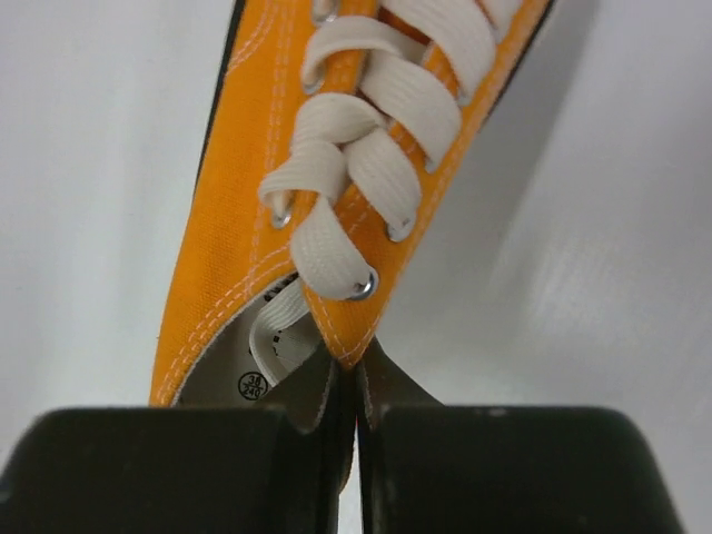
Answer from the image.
To be level with the orange shoe at x=354, y=105, the gripper must still advance 22 mm.
